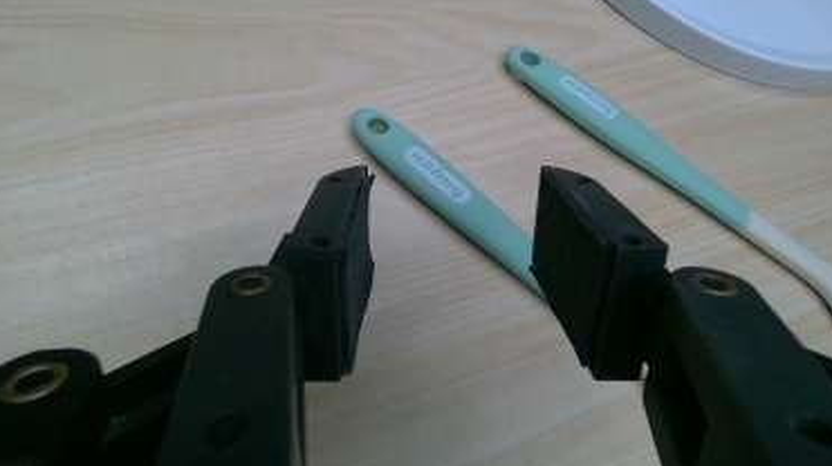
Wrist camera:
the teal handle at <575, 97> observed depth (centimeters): 17.9
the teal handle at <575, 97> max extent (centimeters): 10.6
